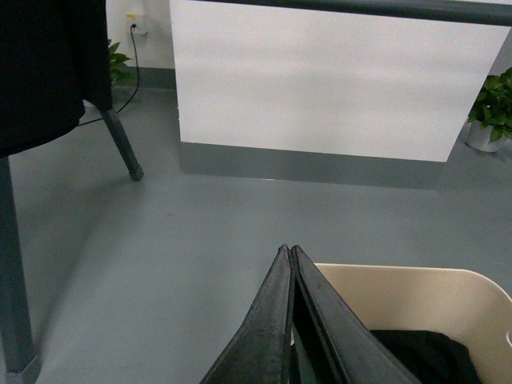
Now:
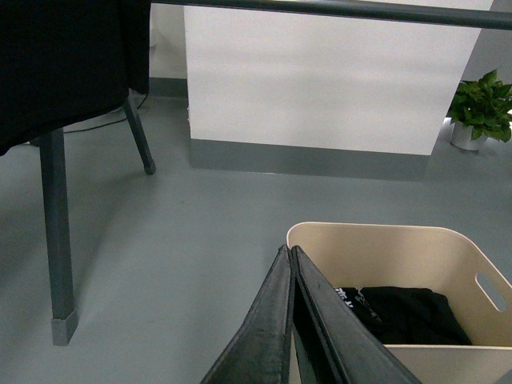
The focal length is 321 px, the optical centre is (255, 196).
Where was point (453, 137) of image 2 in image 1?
[468, 137]
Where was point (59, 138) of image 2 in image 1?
[1, 166]
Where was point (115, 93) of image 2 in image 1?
[62, 114]
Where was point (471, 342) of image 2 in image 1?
out of view
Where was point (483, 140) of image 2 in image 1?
[502, 141]
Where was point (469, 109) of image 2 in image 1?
[488, 106]
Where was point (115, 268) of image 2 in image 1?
[89, 297]
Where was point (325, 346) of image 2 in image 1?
on the gripper
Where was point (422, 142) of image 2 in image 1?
[438, 147]
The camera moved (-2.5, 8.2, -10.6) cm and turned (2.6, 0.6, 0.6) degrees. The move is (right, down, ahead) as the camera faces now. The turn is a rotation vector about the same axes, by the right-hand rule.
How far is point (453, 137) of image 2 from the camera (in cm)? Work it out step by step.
Match in image 1: (468, 137)
Lens distortion: small
Without the rotation = (468, 137) rotated by (-2.6, -0.6, -0.6) degrees = (461, 150)
Disparity in y = 150 - 137 = 13 px
Pixels from centre = 150 - 196 = -46 px
Depth = (focal length * move down - pixels from centre * move ahead) / disparity = (321 * 8.2 - (-46) * (-10.6)) / 13 = (2632.2 - 487.6) / 13 = 2144.6 / 13 = 165.0 cm
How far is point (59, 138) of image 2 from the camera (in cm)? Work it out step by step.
Match in image 1: (1, 166)
Lens distortion: small
Without the rotation = (1, 166) rotated by (-2.6, -0.6, -0.6) degrees = (-4, 183)
Disparity in x = -4 - 59 = -63 px
Pixels from centre = -4 - 255 = -259 px
Depth = (focal length * move right - pixels from centre * move ahead) / disparity = (321 * (-2.5) - (-259) * (-10.6)) / (-63) = (-802.5 - 2745.4) / (-63) = -3547.9 / (-63) = 56.3 cm
